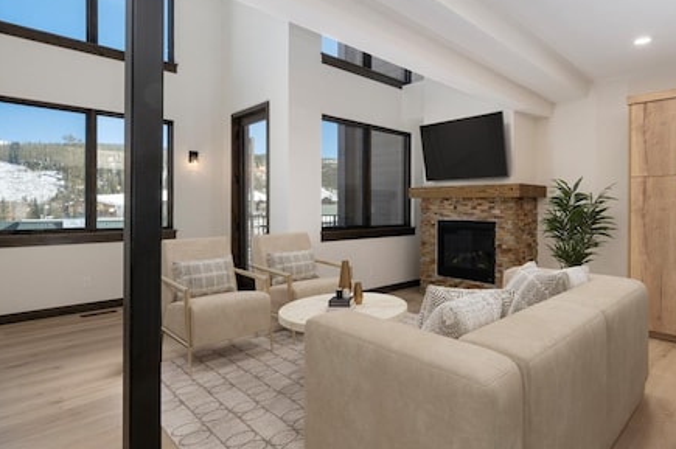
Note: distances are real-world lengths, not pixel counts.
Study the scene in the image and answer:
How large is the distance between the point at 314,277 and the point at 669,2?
12.9ft

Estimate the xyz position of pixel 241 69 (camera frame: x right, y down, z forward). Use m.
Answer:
(-1.24, -2.10, 5.68)

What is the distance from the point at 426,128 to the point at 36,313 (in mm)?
5035

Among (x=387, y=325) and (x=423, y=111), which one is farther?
(x=423, y=111)

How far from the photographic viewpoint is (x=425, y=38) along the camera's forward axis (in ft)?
10.6

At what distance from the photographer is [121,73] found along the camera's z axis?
17.6ft

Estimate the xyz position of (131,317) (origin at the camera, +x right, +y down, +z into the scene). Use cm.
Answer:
(-89, 41, 199)

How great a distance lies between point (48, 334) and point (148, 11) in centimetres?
365

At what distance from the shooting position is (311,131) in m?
5.04

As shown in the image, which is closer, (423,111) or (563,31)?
(563,31)

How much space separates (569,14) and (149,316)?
3439 mm

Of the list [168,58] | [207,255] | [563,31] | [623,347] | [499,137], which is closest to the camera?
[623,347]

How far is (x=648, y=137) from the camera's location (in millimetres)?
3535

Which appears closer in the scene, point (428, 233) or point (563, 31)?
point (563, 31)

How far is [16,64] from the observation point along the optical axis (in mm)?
4775

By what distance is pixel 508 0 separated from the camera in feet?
9.04

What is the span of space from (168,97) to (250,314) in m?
3.48

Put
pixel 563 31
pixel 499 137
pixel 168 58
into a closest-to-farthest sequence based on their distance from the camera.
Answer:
1. pixel 563 31
2. pixel 499 137
3. pixel 168 58

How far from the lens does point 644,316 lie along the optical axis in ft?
7.56

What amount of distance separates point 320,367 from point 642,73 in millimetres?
4629

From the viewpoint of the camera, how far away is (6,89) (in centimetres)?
473

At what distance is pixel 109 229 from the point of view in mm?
5382

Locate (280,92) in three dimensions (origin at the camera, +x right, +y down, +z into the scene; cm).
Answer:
(-64, -158, 498)
